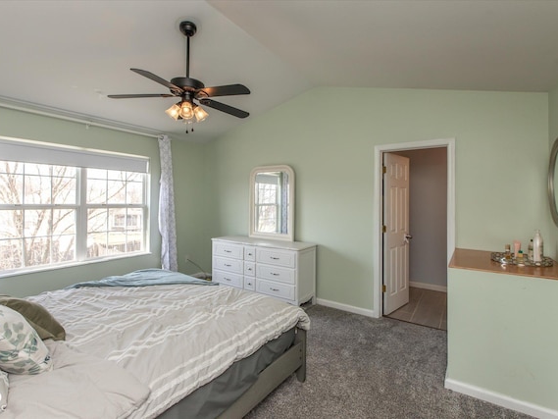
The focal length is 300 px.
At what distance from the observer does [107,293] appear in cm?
234

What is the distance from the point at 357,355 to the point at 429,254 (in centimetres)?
266

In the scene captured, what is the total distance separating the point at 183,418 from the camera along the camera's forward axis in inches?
52.7

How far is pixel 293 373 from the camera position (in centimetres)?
222

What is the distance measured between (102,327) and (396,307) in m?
3.24

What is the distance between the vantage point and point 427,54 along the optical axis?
2.23m

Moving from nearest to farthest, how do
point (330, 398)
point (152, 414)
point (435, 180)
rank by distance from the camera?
1. point (152, 414)
2. point (330, 398)
3. point (435, 180)

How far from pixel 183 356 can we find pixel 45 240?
302 cm

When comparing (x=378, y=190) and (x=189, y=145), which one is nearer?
(x=378, y=190)

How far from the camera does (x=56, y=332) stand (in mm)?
1547

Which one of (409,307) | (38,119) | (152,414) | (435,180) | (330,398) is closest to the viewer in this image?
(152,414)

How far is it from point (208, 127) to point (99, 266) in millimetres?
2428

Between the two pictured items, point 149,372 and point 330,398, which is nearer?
point 149,372

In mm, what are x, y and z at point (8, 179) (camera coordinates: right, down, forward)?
(-2897, -324, 3117)

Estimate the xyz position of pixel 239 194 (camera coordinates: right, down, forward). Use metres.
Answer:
(-0.62, -0.23, 4.67)

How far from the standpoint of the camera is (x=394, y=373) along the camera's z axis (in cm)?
235

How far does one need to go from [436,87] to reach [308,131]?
5.03ft

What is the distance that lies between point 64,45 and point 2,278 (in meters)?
2.39

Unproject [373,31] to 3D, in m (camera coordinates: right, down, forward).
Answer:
(0.64, -1.21, 2.03)

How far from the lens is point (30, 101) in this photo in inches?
119

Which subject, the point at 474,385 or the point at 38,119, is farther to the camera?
the point at 38,119

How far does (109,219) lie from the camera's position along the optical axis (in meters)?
3.98

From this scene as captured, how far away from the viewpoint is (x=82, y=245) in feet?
12.1
